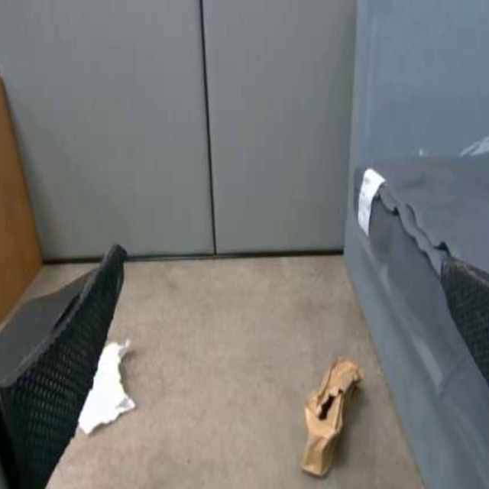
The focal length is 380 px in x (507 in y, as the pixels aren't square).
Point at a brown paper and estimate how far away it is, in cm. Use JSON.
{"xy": [328, 402], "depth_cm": 62.2}
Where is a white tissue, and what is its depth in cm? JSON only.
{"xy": [108, 402], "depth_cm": 70.1}
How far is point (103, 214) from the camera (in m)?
1.11
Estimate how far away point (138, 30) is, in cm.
93.3
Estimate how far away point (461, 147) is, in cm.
83.3
